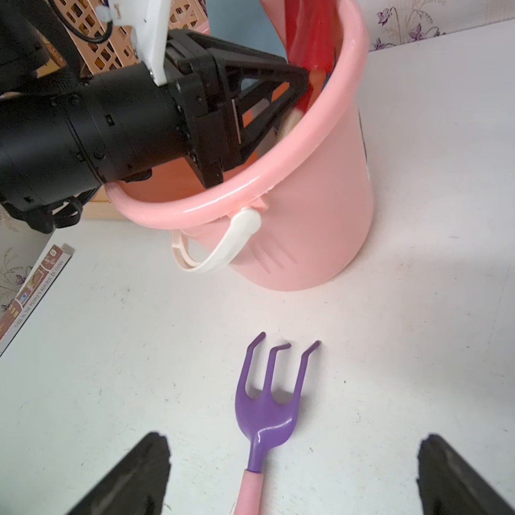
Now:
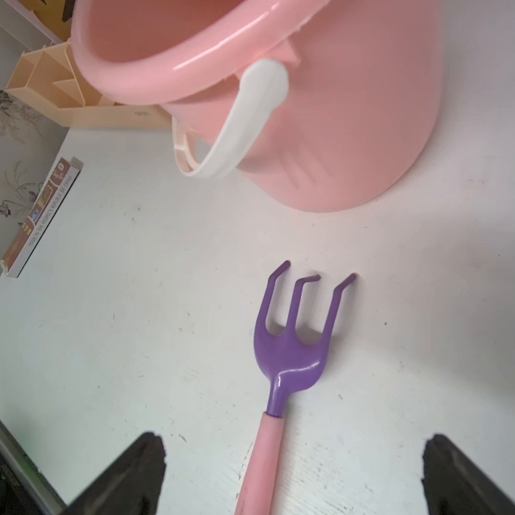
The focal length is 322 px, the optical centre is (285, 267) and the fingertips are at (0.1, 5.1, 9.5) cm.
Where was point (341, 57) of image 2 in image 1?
[295, 196]
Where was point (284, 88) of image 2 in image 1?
[259, 223]
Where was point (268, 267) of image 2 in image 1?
[246, 338]
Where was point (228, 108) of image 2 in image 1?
[222, 235]
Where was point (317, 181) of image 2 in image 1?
[285, 268]
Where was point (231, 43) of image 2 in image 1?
[224, 199]
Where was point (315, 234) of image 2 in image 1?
[285, 309]
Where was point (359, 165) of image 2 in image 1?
[315, 256]
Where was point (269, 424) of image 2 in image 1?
[250, 479]
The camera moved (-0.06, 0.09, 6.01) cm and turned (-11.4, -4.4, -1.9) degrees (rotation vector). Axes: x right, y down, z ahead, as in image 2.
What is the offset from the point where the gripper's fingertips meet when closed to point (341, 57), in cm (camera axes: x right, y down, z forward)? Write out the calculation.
Same point in image 1: (295, 196)
Lens distortion: small, but non-square pixels can throw off triangulation
Depth ≈ 15.1 cm
Right of the camera ≈ 2.6 cm
Down from the camera ≈ -9.2 cm
Offset = (right, down, depth) − fingertips = (2.6, -9.2, 15.1) − (0.1, 5.1, 9.5) = (2.5, -14.3, 5.6) cm
Would closing now pinch that exact spot? no
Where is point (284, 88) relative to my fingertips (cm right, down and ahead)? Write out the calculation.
Same point in image 1: (259, 223)
Lens distortion: small, but non-square pixels can throw off triangulation
Depth ≈ 13.3 cm
Right of the camera ≈ 0.0 cm
Down from the camera ≈ -6.9 cm
Offset = (right, down, depth) − fingertips = (0.0, -6.9, 13.3) − (0.1, 5.1, 9.5) = (-0.1, -12.0, 3.8) cm
Would closing now pinch that exact spot? no
